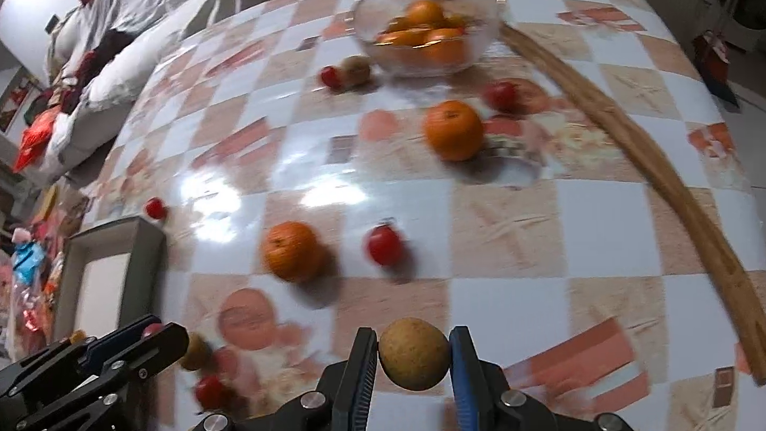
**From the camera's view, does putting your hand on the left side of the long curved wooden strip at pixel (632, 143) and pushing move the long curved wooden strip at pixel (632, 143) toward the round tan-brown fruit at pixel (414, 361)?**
no

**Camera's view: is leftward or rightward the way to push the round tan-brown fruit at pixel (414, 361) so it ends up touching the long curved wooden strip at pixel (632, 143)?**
rightward

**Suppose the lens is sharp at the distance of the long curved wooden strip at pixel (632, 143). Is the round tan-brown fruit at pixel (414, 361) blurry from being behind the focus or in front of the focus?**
in front of the focus

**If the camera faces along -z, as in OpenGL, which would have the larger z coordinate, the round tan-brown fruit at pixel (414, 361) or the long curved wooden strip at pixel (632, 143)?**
the round tan-brown fruit

